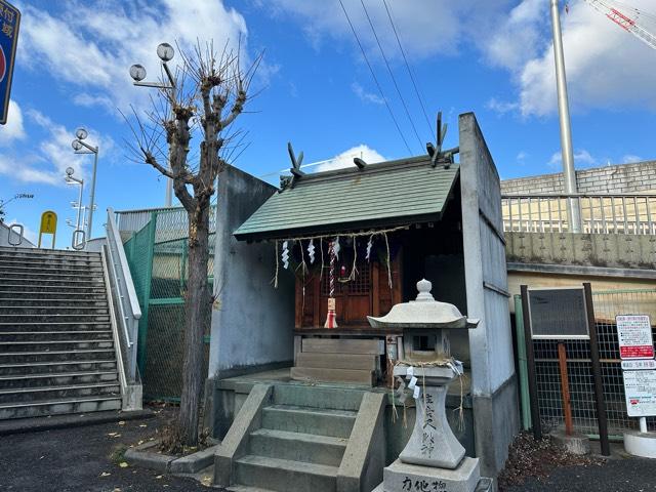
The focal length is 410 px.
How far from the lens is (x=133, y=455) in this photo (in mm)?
5953

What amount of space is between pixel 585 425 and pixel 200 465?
23.0ft

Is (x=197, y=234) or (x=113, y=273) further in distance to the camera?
(x=113, y=273)

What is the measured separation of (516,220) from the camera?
9.83 metres

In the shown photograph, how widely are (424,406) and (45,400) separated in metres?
7.66

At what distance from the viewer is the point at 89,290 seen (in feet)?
39.5

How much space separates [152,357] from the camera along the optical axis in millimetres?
10031

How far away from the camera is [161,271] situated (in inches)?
419

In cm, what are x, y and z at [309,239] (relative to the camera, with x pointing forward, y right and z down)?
(754, -35, -12)

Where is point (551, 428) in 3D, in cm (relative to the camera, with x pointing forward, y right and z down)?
(774, 419, 342)

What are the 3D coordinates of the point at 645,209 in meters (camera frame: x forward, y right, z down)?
(9.18, 7.04, -0.81)

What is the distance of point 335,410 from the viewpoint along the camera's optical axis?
6074 millimetres

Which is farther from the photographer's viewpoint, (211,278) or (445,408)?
(211,278)

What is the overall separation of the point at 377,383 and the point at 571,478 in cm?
293

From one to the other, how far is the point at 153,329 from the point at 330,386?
5834 mm

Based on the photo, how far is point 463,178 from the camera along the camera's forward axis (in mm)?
5996

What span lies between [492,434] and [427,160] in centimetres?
460

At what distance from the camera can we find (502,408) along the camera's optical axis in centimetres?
620

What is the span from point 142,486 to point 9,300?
793 cm

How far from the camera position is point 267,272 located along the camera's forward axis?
854 centimetres

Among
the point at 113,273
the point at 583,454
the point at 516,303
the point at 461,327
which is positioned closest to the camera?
the point at 461,327

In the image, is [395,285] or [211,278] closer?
[395,285]

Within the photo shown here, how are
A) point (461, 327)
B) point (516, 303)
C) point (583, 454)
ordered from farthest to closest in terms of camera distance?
point (516, 303), point (583, 454), point (461, 327)
